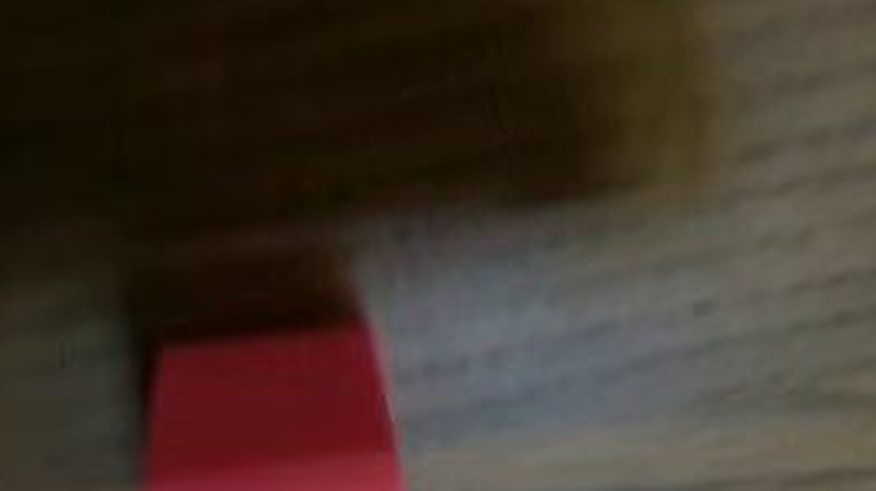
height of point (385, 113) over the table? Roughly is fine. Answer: 0 cm
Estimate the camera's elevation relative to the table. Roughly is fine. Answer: 11 cm
